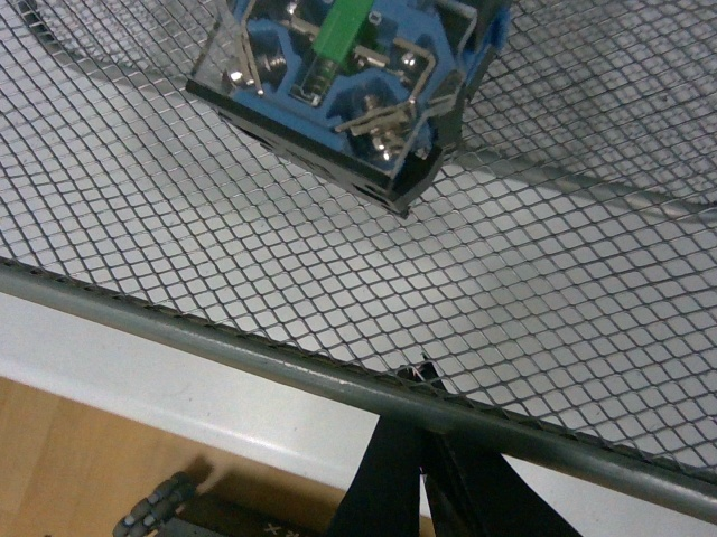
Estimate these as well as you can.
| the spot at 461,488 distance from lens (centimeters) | 6.6 |
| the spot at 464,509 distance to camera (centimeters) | 6.5 |
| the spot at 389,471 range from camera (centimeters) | 6.8 |
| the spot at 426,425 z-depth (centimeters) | 7.6 |
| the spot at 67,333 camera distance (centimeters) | 18.5 |
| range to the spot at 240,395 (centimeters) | 17.5 |
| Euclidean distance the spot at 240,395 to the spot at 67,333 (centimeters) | 7.9 |
